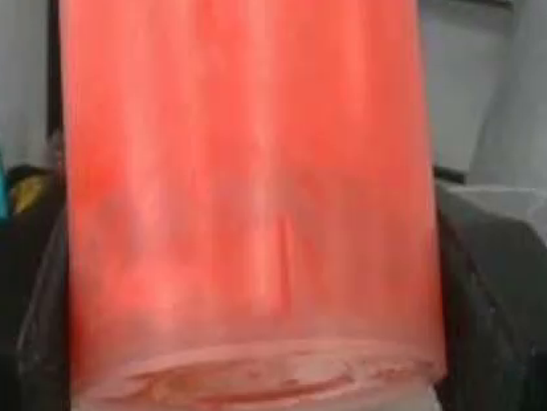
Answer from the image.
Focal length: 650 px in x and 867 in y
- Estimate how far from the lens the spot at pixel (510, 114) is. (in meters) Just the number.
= 0.728
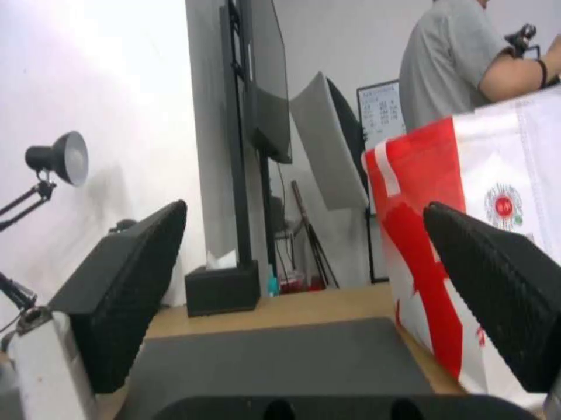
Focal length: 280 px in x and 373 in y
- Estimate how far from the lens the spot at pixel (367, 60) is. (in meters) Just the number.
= 2.935
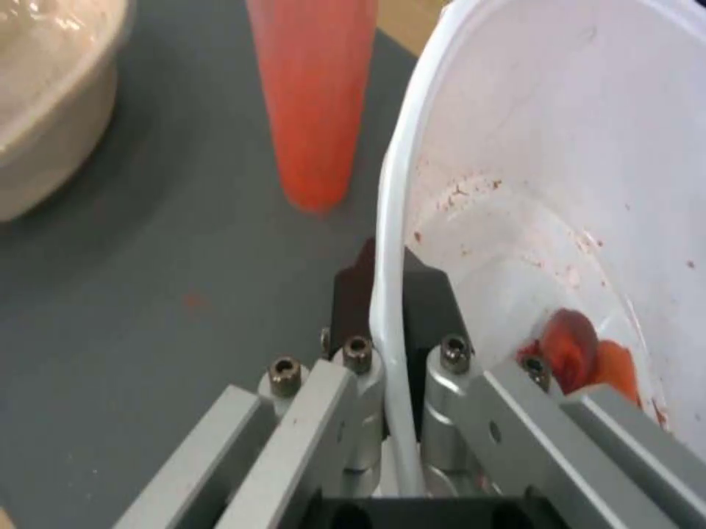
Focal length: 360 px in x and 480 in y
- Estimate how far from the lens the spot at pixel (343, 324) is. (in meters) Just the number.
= 0.107
